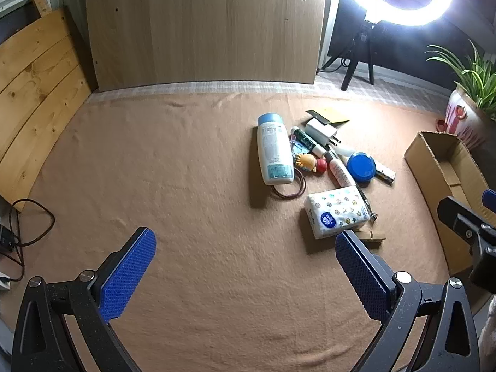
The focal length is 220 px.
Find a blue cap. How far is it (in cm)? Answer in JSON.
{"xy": [270, 117], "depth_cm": 34.9}
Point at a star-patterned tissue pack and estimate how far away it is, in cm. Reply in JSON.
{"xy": [337, 213], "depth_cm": 24.3}
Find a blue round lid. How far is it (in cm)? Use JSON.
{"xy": [360, 166], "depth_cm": 30.7}
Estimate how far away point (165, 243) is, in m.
0.243
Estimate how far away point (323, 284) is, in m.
0.215
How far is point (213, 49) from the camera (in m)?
0.431
